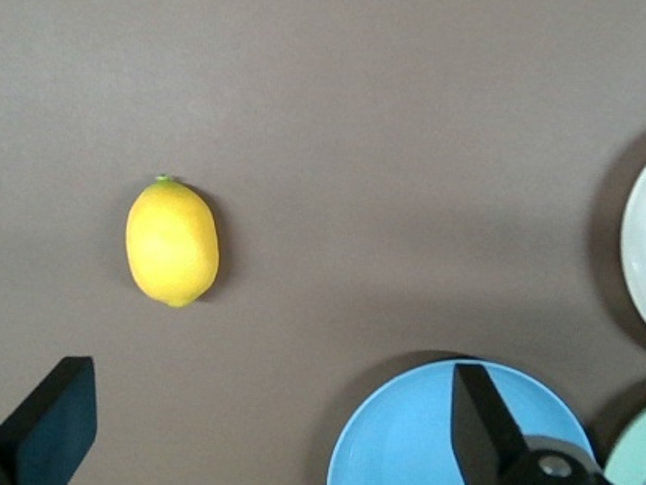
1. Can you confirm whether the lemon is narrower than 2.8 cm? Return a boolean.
False
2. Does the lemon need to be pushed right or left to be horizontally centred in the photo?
Right
